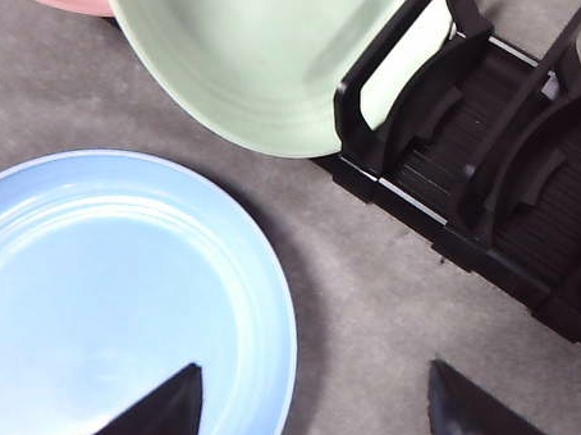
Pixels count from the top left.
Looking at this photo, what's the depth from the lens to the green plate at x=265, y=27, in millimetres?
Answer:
The camera is 278 millimeters from the green plate at x=265, y=27.
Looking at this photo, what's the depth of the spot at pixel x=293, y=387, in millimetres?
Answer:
The camera is 274 millimeters from the spot at pixel x=293, y=387.
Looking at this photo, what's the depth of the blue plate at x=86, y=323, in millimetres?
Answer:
The camera is 285 millimeters from the blue plate at x=86, y=323.
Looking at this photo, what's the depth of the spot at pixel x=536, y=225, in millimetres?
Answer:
The camera is 285 millimeters from the spot at pixel x=536, y=225.
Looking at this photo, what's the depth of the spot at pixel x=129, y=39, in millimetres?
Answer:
The camera is 220 millimeters from the spot at pixel x=129, y=39.
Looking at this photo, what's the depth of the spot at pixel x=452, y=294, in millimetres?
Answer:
The camera is 284 millimeters from the spot at pixel x=452, y=294.
